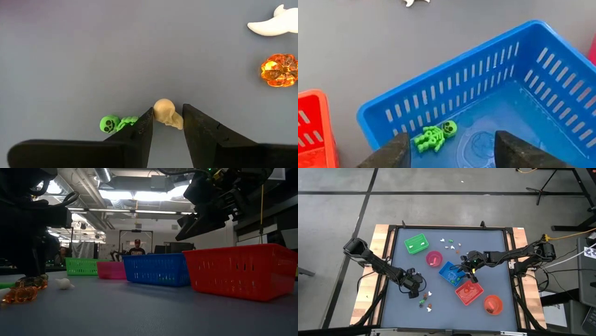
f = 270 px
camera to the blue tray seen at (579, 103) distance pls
20.1 centimetres.
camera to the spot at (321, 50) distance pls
26.0 centimetres.
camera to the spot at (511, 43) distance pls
20.7 centimetres.
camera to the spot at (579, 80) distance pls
19.5 centimetres.
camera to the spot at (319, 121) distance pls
18.0 centimetres.
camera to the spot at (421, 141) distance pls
19.9 centimetres.
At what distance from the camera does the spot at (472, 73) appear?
20.2 centimetres.
